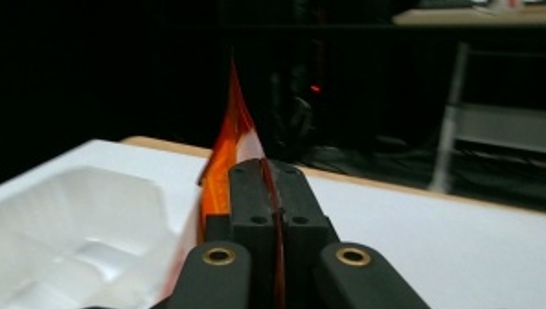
**How far does the spot at 432,59 lie from the point of view of this shot? (in cm) Digits only.**
176.6

**Distance, the spot at 499,243 to the spot at 432,59? (in cm) Digits only.**
150.4

**The spot at 2,247 vs the spot at 398,170: is the first one nearer the camera?**
yes

**what's the real distance the spot at 396,252 to the spot at 398,170
(in cm) Digits only.**
162.5

**What's the z-distance of the spot at 499,243 from the camera? (in cm) Digits only.**
40.9

